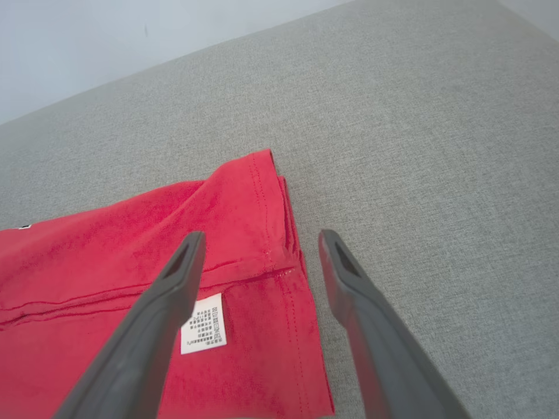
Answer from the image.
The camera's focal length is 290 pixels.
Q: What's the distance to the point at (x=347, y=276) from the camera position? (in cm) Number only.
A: 8.6
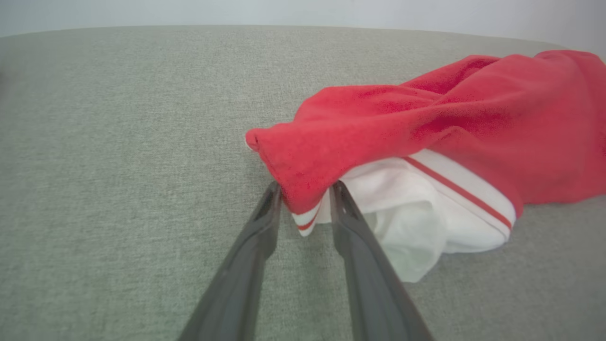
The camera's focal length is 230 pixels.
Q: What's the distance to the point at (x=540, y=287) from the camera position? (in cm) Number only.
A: 13.8
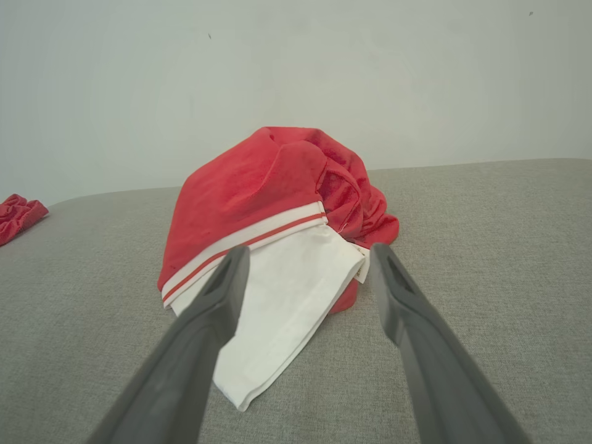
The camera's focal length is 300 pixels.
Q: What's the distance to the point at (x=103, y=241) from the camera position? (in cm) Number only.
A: 39.9
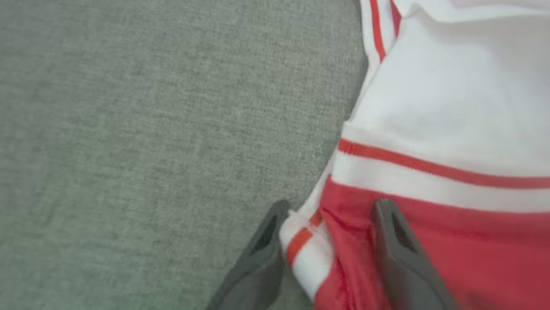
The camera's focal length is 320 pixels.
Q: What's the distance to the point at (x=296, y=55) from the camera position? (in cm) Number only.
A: 13.1
